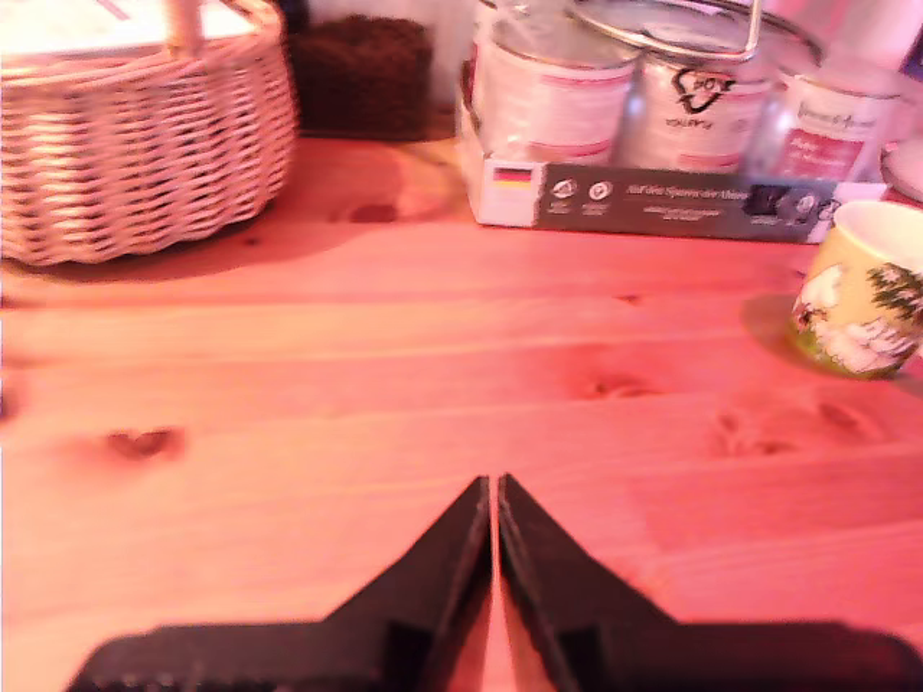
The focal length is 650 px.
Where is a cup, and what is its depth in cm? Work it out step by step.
Position in the image: (860, 289)
Endpoints: (855, 201), (855, 376)
Span in pixels = 376 - 201 = 175 px
Physical span ≈ 10.6 cm
Depth = focal length * physical span / span in pixels = 650 * 10.6 / 175 = 39.4 cm
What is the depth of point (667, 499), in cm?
30.8
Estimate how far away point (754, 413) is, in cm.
36.1
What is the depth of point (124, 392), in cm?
31.9
